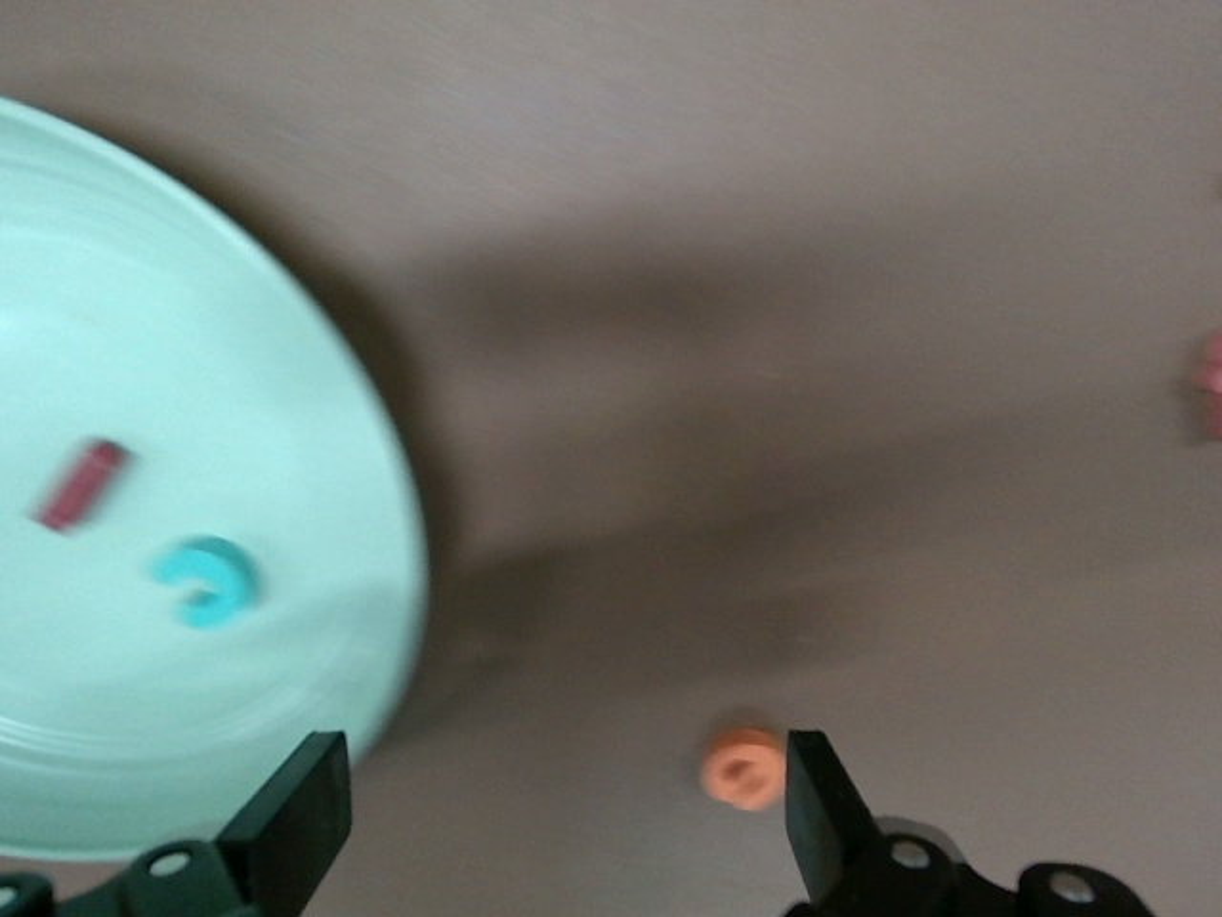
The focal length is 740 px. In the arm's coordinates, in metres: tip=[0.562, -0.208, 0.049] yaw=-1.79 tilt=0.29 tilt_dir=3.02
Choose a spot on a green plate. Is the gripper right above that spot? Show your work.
Green plate: at (155, 333)
Spot straight below the gripper: (575, 611)
Offset right in the picture ≈ -0.096 m
Offset up in the picture ≈ 0.085 m
Picture right, in the arm's axes = (cos(yaw), sin(yaw)) = (cos(-1.79), sin(-1.79)) = (-0.217, -0.976)
Picture up, in the arm's axes = (-sin(yaw), cos(yaw)) = (0.976, -0.217)
Move = offset right × picture right + offset up × picture up = -0.096 × (-0.217, -0.976) + 0.085 × (0.976, -0.217) = (0.104, 0.075) m
Goal = tip + move = (0.562, -0.208) + (0.104, 0.075) = (0.666, -0.133) m
Distance to move = √(0.104² + 0.075²) = 0.128 m
Lined up (within 0.02 m)? 0.128 ≥ 0.02, so no
